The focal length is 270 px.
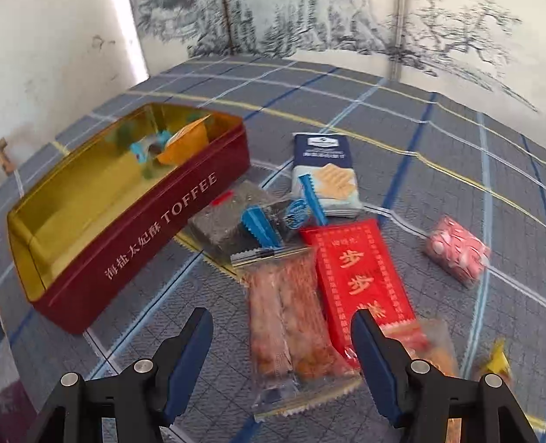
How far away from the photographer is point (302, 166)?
0.239 meters

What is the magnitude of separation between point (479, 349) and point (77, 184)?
428 mm

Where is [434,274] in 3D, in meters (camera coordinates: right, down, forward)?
(0.120, 0.037, 0.171)

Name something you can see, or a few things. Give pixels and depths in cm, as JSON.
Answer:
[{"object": "navy-and-white cracker packet", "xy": [325, 173], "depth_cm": 22.9}, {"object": "grey packet", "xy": [231, 212], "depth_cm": 19.0}, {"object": "red packet", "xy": [361, 274], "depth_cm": 16.4}, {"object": "pink wrapped sweet", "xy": [457, 249], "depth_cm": 15.6}, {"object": "open red tin", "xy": [147, 226], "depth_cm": 18.3}, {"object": "plaid tablecloth", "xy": [476, 155], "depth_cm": 27.9}]

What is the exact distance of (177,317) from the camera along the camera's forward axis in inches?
6.48

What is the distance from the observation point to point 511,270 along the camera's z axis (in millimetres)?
163

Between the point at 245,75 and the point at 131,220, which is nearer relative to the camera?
the point at 131,220

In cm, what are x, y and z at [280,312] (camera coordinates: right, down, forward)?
(0.4, 4.9, 14.1)

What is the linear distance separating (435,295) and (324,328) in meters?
0.092

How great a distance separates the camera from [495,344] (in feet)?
0.415

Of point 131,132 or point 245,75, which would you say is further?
point 245,75

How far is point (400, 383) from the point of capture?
0.063 m

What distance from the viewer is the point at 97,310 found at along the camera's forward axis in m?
0.163

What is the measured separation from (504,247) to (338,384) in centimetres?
19.9

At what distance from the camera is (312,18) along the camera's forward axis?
55.2 centimetres

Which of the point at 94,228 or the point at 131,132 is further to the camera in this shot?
the point at 131,132

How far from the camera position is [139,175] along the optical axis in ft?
0.920

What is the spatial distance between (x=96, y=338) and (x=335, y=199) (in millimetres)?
213
